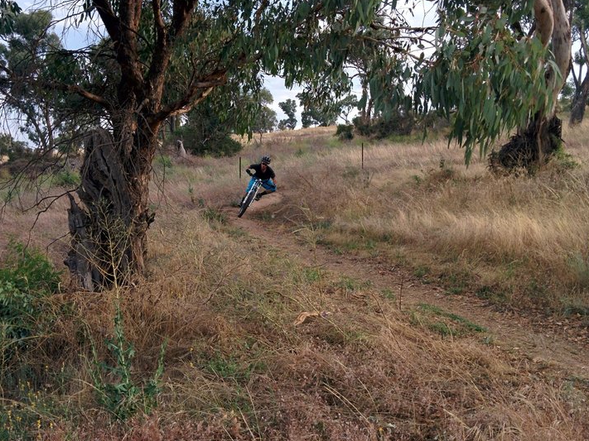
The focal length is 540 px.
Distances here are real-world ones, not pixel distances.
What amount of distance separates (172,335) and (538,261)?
163 inches

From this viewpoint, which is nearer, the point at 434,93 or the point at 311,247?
the point at 434,93

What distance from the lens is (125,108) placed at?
17.4 ft

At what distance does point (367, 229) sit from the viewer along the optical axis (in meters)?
8.91

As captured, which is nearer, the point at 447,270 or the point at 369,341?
the point at 369,341

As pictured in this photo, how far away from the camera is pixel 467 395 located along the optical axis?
138 inches

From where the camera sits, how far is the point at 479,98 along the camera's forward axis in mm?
3574

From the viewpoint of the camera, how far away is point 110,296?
185 inches

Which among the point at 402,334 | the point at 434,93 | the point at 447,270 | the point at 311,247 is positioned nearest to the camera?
the point at 434,93

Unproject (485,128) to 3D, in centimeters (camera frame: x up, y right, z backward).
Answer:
(62, 129, -363)

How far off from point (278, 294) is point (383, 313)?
101cm

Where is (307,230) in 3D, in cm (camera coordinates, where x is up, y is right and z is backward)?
(-12, 16, -653)

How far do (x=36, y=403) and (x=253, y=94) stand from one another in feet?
14.6

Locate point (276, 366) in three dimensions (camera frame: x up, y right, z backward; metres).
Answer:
(-1.04, -0.13, -3.86)

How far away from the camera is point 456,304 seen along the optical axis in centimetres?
575

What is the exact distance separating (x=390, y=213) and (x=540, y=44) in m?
5.99

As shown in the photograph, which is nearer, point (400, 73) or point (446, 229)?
point (400, 73)

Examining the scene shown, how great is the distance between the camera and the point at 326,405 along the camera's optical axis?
337 centimetres

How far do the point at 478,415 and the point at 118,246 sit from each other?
359 centimetres

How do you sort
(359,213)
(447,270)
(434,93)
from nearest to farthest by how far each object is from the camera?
(434,93), (447,270), (359,213)

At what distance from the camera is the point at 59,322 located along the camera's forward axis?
15.0 feet

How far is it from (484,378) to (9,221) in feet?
34.4

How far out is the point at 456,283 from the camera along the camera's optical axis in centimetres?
630
